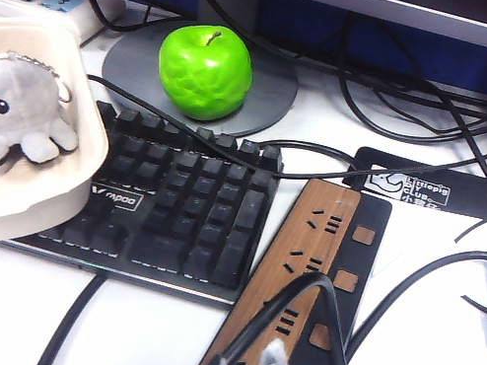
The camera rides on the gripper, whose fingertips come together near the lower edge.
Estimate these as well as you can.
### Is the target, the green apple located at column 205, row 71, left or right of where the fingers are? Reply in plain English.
Measured against the claw, the green apple located at column 205, row 71 lies left.

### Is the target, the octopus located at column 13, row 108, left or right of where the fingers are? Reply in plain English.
Measured against the claw, the octopus located at column 13, row 108 lies left.

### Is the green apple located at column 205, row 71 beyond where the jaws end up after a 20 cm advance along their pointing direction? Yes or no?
Yes

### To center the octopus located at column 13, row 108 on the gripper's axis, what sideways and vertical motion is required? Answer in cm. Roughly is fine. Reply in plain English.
Aligning the claw with the octopus located at column 13, row 108 in gripper coordinates takes 17 cm to the left and 3 cm down.

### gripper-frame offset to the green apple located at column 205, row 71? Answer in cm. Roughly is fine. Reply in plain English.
The TCP reaches the green apple located at column 205, row 71 after a tool-frame translation of 6 cm to the left, 3 cm down and 29 cm forward.

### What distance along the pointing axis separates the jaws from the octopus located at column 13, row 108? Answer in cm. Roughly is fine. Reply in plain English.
The axial distance from the jaws to the octopus located at column 13, row 108 is 20 cm.

